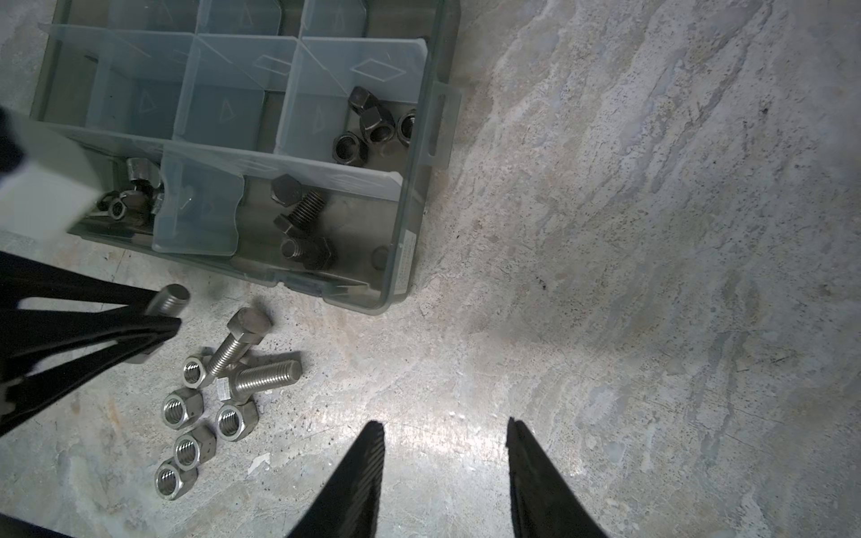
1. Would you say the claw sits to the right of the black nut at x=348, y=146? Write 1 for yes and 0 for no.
1
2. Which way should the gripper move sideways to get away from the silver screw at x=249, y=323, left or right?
right
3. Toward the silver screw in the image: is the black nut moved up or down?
down
